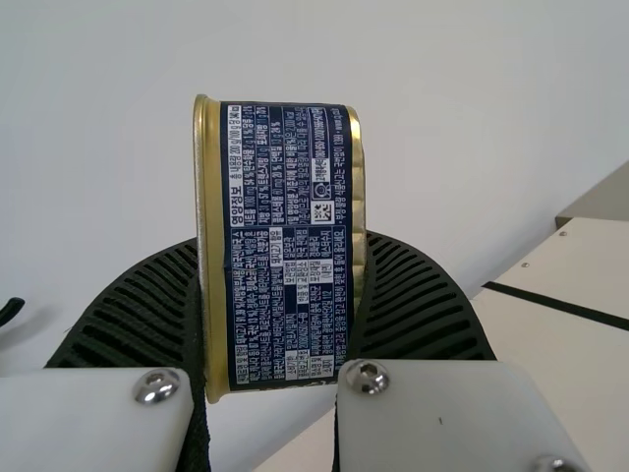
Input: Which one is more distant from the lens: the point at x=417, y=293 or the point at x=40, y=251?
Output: The point at x=40, y=251.
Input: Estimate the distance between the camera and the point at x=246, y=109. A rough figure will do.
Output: 10 centimetres.
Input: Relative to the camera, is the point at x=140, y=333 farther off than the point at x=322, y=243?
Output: No.
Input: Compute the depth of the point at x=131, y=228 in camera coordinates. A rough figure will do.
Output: 50 centimetres.
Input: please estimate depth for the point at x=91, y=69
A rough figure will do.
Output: 45 centimetres.
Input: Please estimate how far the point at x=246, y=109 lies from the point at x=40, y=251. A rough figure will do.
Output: 48 centimetres.
